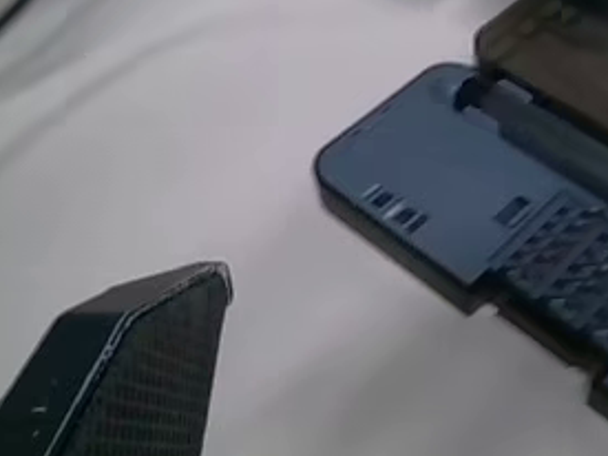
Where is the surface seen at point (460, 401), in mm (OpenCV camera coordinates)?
(48, 53, 261)

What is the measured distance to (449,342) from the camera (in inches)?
10.80

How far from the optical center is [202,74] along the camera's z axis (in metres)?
0.36

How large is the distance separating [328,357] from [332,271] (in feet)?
0.11

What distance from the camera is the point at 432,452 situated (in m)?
0.25

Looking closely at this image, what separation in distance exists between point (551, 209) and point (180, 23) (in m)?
0.19

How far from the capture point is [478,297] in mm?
278

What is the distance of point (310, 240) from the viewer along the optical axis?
1.001 ft

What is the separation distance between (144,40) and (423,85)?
123 millimetres

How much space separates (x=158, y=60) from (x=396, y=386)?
18.0 cm

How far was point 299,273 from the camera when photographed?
0.30m

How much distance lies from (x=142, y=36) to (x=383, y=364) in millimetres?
190

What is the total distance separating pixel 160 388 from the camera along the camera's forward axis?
8.2cm

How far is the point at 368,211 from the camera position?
0.981 feet

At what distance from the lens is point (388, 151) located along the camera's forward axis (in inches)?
12.46

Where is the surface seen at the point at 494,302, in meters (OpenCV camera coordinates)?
(0.062, 0.024, 0.277)

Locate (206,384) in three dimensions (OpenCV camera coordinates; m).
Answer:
(-0.010, 0.017, 0.097)
